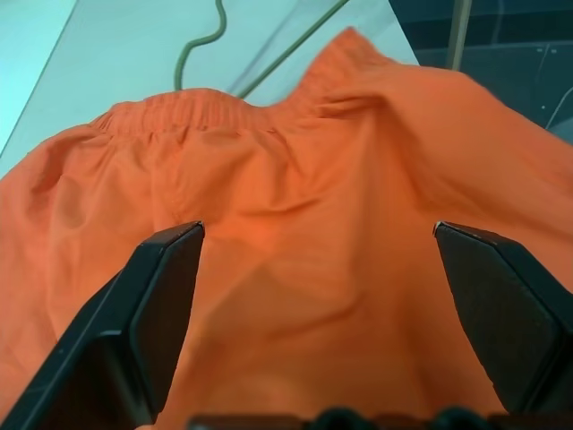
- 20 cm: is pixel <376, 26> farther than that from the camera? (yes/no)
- Yes.
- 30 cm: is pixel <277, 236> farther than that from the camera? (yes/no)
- No.
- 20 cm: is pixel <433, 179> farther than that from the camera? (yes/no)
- No.
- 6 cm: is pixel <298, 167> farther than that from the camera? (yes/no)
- Yes.
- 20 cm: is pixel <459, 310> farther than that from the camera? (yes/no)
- No.
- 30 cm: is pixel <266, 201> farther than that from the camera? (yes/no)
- No.
